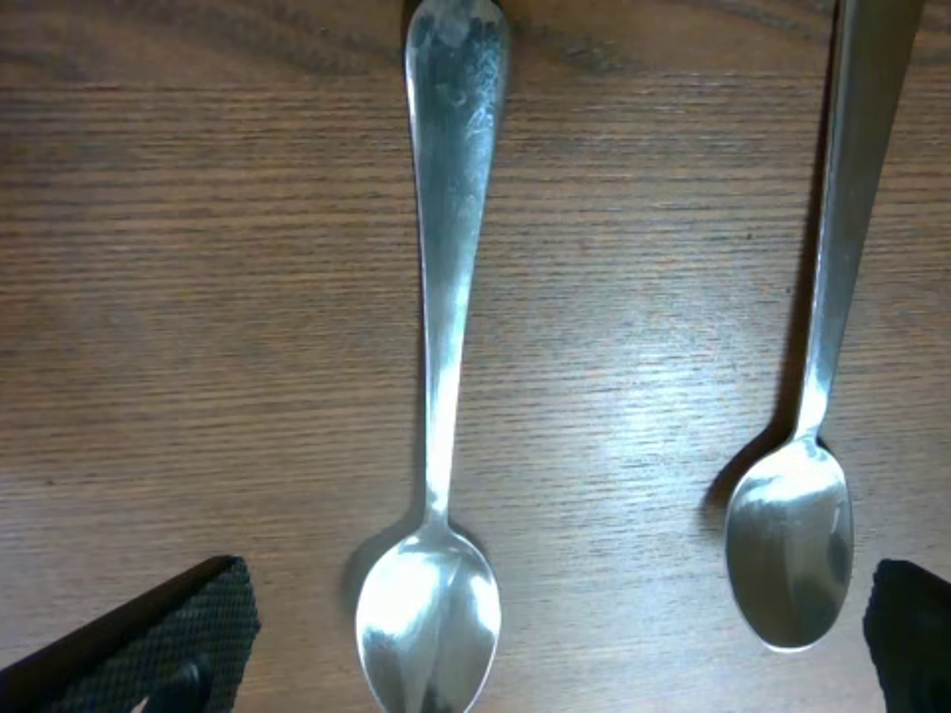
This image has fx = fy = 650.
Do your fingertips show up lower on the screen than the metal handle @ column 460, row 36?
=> Yes.
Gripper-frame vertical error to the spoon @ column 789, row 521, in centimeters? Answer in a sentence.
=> You'd move 5.0cm down.
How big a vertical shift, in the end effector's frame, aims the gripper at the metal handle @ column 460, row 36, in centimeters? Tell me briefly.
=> 7.5cm up in the wrist view.
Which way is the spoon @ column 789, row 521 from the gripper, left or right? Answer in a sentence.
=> For the spoon @ column 789, row 521, it's right.
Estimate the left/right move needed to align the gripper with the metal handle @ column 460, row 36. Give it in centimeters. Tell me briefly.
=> Roughly 1.7cm to the left.
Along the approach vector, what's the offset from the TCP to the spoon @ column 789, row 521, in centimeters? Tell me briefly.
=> About 7.8cm, forward only.
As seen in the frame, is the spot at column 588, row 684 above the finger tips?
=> No.
